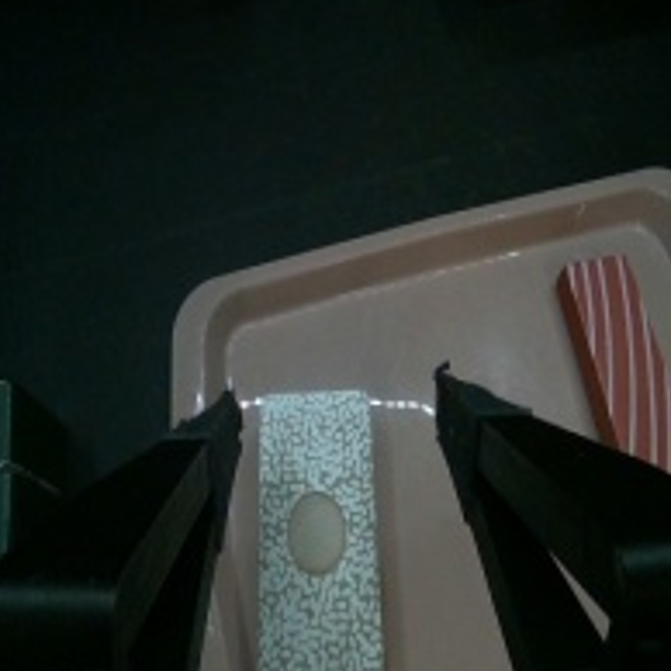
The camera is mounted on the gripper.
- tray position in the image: x=517, y=243
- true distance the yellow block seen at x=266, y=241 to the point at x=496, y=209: no yellow block visible
